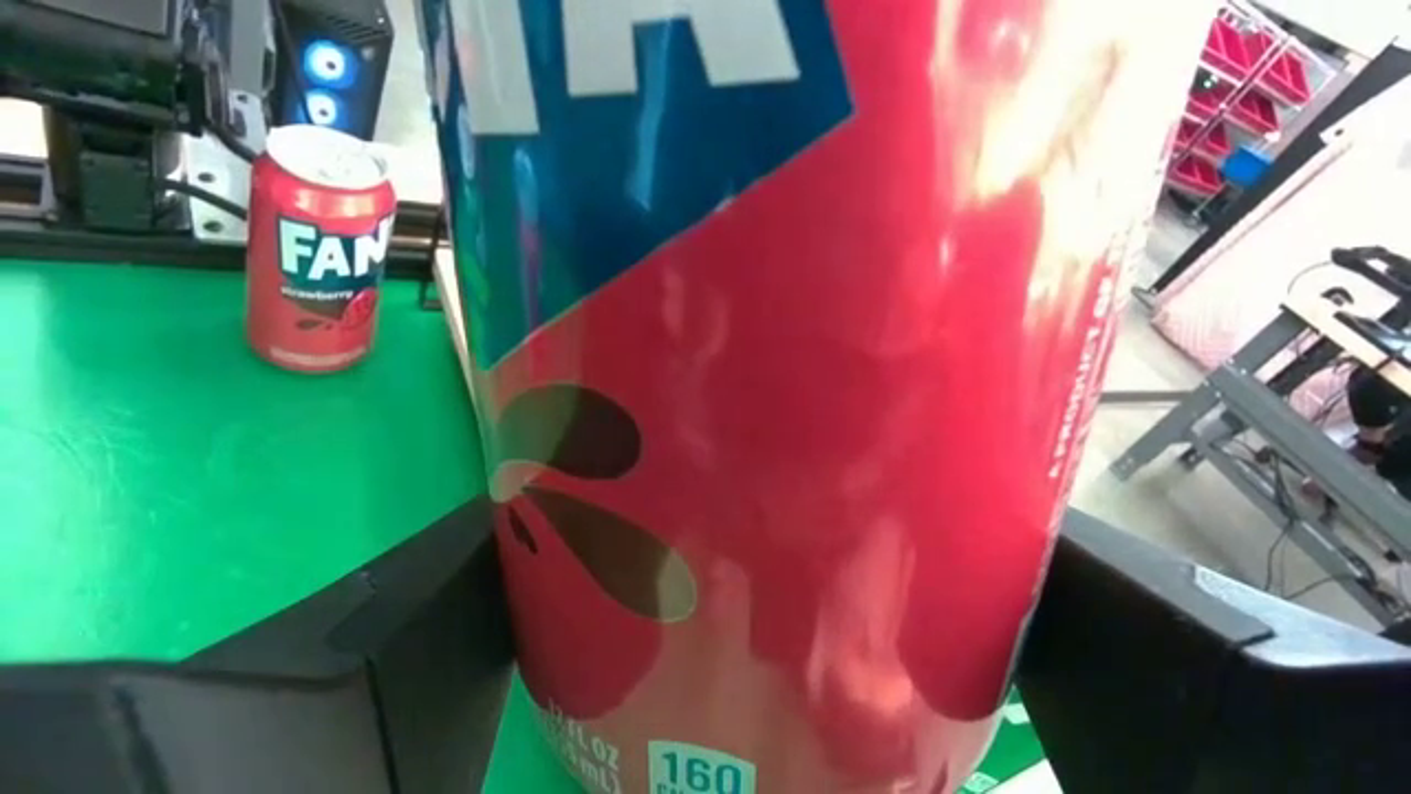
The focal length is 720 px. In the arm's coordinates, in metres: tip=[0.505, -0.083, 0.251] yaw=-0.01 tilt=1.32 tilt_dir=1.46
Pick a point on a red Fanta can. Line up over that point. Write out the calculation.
Red Fanta can: at (801, 197)
Where the gripper would land: below the image
Offset right in the image ≈ -0.026 m
Offset up in the image ≈ -0.027 m, after correcting for the viewing angle (in raw pixels, the point is above the landing spot)
Image right, in the arm's axes = (cos(yaw), sin(yaw)) = (cos(-0.01), sin(-0.01)) = (1.000, -0.010)
Image up, in the arm's axes = (-sin(yaw), cos(yaw)) = (0.010, 1.000)
Move = offset right · image right + offset up · image up = -0.026 · (1.000, -0.010) + (-0.027) · (0.010, 1.000) = (-0.026, -0.027) m
Target = tip + move = (0.505, -0.083) + (-0.026, -0.027) = (0.479, -0.110) m
Distance to move = √((-0.026)² + (-0.027)²) = 0.037 m
Already lined up (within 0.02 m)? 0.037 ≥ 0.02, so no
